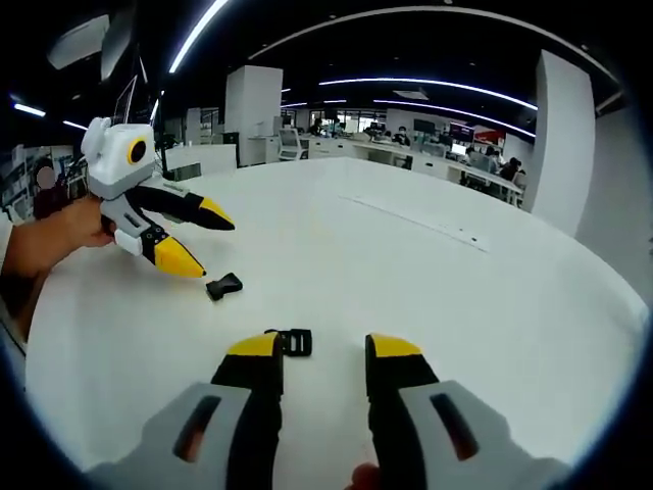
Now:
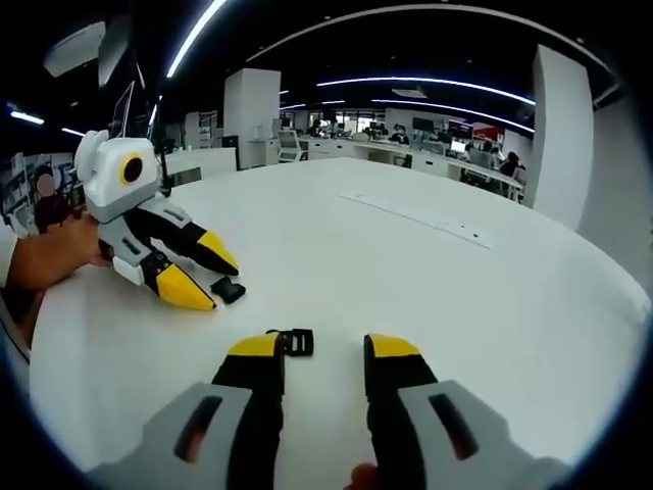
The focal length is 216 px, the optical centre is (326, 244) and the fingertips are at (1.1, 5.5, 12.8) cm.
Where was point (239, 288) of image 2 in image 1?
[235, 282]
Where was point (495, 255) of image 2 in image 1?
[493, 259]
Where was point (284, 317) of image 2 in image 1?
[281, 316]
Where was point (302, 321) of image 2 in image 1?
[299, 321]
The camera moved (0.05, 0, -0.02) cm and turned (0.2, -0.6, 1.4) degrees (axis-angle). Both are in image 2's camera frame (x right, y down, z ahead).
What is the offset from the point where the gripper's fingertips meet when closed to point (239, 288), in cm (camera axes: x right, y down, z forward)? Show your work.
Same point in image 1: (235, 282)
Lens distortion: small
Corrected for the turn = (235, 282) rotated by (-0.2, 0.6, -1.4) degrees = (239, 285)
Parallax in y = 285 − 288 = -3 px, too small to triangulate
Depth ≈ 16.9 cm
Right of the camera ≈ -7.3 cm
Down from the camera ≈ 3.7 cm
From the fingertips = (right, down, depth) − fingertips = (-7.3, 3.7, 16.9) − (1.1, 5.5, 12.8) = (-8.4, -1.8, 4.1) cm
Between the fingers? no
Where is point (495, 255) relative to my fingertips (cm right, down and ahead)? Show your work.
Same point in image 1: (493, 259)
Lens distortion: too large to triangulate
Depth ≈ 23.4 cm
Right of the camera ≈ 23.7 cm
Down from the camera ≈ 1.6 cm
From the fingertips = (right, down, depth) − fingertips = (23.7, 1.6, 23.4) − (1.1, 5.5, 12.8) = (22.6, -3.9, 10.6) cm
Between the fingers? no
